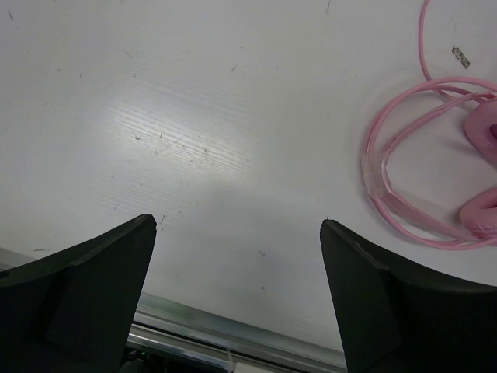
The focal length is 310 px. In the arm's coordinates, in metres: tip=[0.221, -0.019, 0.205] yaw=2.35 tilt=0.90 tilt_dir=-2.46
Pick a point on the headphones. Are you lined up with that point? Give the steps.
Headphones: pixel (478, 213)
Where the gripper would land, going straight down: (224, 205)
Error right in the picture ~ 0.287 m
Error up in the picture ~ -0.008 m
Picture right, in the arm's axes = (cos(yaw), sin(yaw)) = (cos(2.35), sin(2.35)) = (-0.703, 0.711)
Picture up, in the arm's axes = (-sin(yaw), cos(yaw)) = (-0.711, -0.703)
Move = error right * picture right + error up * picture up = 0.287 * (-0.703, 0.711) + (-0.008) * (-0.711, -0.703) = (-0.196, 0.210) m
New position = tip + move = (0.221, -0.019) + (-0.196, 0.210) = (0.025, 0.191) m
Length of the move = sqrt((-0.196)**2 + 0.210**2) = 0.287 m
Lined up (within 0.02 m)? 0.287 >= 0.02, so no
